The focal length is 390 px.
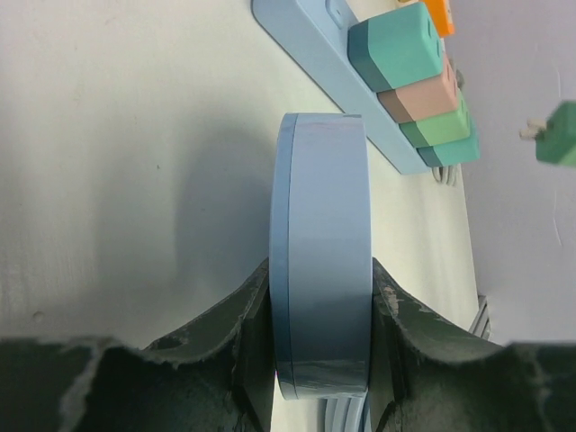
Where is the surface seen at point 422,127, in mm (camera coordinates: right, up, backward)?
(100, 66, -282)

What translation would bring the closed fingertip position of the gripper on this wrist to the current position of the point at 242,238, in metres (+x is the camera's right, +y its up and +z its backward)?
(-0.033, 0.009, -0.026)

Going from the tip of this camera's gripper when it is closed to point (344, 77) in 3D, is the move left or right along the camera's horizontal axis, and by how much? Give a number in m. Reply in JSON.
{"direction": "right", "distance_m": 0.022}

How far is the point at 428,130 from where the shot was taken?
0.932 feet

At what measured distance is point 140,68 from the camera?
5.61 inches

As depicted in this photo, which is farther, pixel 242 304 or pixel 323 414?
pixel 323 414

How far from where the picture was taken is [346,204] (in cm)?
10.5

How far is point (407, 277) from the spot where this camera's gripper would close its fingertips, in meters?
0.224

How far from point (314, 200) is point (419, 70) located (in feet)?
0.527

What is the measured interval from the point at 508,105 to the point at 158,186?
68.7cm

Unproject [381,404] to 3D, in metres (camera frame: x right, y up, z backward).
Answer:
(0.024, -0.048, -0.097)

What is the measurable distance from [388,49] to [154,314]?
0.584 feet

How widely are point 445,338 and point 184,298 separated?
0.331 ft

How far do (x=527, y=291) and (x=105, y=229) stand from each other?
0.735m

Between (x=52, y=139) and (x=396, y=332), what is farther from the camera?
(x=52, y=139)

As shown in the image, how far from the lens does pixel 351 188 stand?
0.352 ft

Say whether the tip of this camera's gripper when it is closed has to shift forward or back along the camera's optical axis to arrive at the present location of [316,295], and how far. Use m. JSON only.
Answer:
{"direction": "back", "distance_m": 0.045}

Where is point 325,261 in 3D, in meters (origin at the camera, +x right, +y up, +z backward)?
(0.010, -0.012, -0.103)

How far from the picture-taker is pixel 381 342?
0.308ft

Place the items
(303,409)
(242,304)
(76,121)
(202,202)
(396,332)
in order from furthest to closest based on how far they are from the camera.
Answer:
(303,409), (202,202), (76,121), (242,304), (396,332)

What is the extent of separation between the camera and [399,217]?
0.350 meters

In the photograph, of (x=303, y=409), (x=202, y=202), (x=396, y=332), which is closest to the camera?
(x=396, y=332)

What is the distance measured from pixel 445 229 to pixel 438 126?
0.248m

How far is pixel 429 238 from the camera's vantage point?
0.427 metres

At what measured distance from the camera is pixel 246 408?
0.084 meters

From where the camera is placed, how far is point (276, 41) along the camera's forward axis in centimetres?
21.6

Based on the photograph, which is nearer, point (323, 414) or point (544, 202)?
point (323, 414)
